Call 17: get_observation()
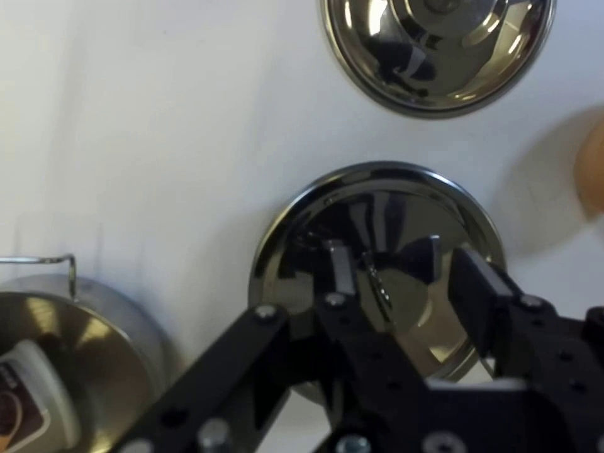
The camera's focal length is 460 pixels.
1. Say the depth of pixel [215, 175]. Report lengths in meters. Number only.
0.188
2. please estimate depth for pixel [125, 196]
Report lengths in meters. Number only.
0.188
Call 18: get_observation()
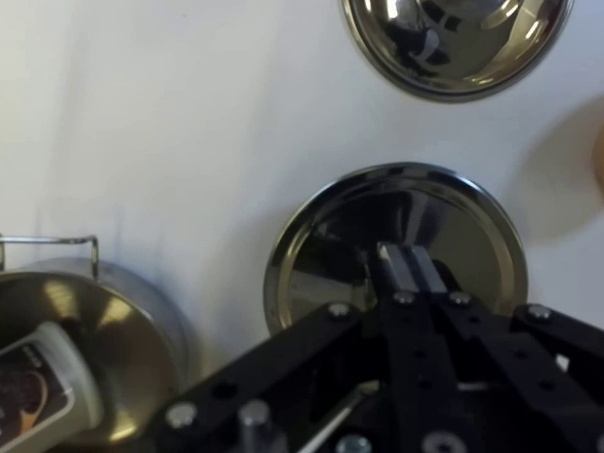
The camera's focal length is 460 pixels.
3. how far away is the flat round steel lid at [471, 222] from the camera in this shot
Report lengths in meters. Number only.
0.177
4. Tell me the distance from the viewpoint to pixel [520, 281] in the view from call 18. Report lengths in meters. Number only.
0.181
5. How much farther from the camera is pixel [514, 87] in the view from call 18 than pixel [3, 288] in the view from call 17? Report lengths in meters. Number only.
0.028
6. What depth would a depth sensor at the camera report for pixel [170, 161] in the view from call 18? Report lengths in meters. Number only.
0.188
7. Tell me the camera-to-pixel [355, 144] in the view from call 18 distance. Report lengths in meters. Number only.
0.189
